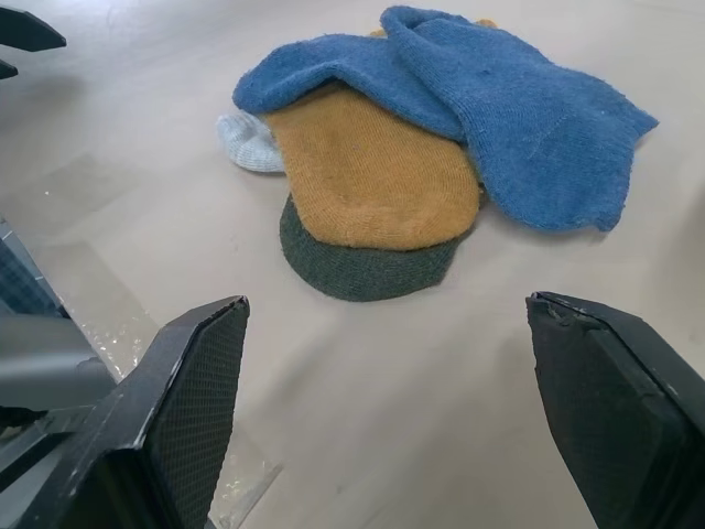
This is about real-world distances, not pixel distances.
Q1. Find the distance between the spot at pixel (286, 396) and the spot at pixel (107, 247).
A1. I get 11.6 centimeters.

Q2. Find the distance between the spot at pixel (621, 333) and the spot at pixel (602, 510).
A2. I get 2.9 centimeters.

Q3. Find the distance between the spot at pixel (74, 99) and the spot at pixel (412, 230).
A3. I get 26.2 centimeters.

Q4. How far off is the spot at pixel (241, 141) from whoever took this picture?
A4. 20.9 centimeters.

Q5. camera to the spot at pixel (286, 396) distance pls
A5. It's 13.7 centimeters away.

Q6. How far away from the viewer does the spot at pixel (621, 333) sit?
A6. I'd say 7.2 centimeters.

